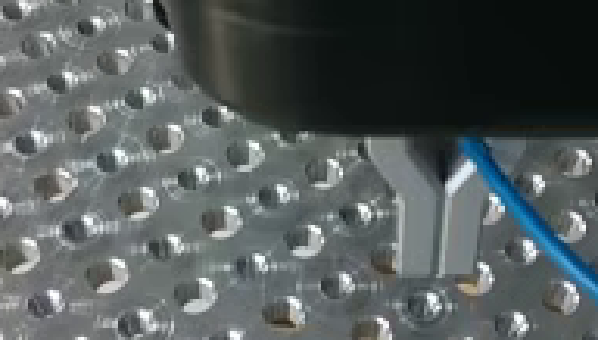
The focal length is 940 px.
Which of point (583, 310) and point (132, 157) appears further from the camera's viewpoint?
point (132, 157)

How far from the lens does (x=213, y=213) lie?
0.736ft

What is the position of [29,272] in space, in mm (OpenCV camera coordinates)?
(-59, 23, 214)

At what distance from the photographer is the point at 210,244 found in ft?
0.716

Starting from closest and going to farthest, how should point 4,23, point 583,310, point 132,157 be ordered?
point 583,310 → point 132,157 → point 4,23

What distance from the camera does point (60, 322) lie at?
0.207 metres

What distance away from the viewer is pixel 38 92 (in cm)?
24.3

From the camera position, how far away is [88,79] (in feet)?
0.807

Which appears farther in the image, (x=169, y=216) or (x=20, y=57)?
(x=20, y=57)

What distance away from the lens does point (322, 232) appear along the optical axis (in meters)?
0.221

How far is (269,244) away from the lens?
21.9 cm

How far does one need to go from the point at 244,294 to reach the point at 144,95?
63 mm

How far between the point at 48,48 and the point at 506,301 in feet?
0.440

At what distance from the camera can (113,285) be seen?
8.46 inches

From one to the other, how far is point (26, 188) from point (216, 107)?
50 millimetres

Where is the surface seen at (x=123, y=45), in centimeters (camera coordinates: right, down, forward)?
(-4.6, -3.2, 25.3)

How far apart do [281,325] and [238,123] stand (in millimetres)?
55

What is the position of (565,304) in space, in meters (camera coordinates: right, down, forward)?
(0.062, 0.031, 0.215)

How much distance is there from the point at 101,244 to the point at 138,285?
0.045ft

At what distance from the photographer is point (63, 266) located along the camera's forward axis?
215mm

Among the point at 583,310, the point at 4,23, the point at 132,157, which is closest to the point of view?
the point at 583,310
